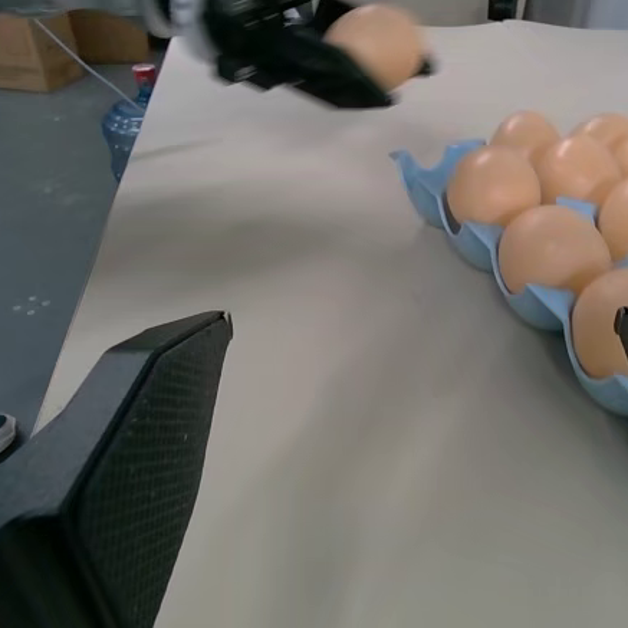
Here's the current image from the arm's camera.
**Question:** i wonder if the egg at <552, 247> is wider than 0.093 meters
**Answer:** nope

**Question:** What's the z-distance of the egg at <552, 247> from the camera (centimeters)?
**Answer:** about 20.5 centimeters

